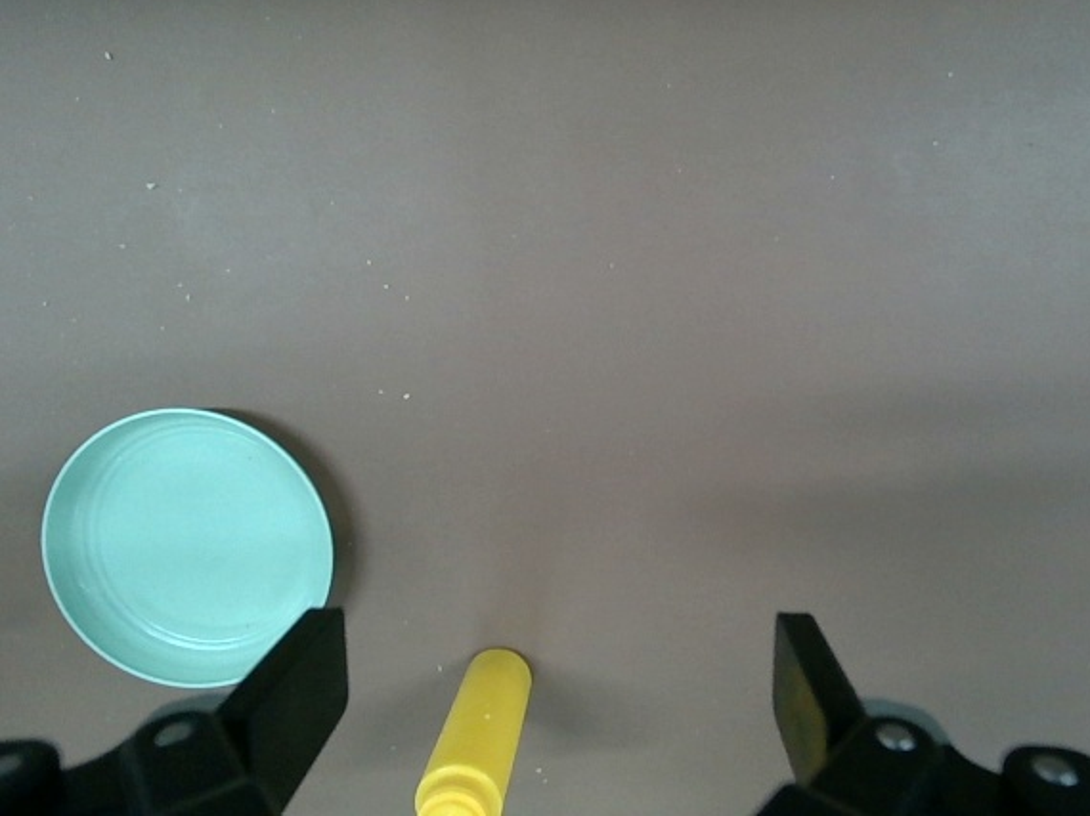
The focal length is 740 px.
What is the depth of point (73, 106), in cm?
49.4
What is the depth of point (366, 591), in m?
0.532
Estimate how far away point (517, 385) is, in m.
0.515
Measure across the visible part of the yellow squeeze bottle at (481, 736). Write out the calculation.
Actual size ~ 4.5 cm
Opposite edges: (444, 727), (516, 745)
Size in pixels = sqrt((516 - 444)**2 + (745 - 727)**2) = 74 px
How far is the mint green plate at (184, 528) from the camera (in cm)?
52.2
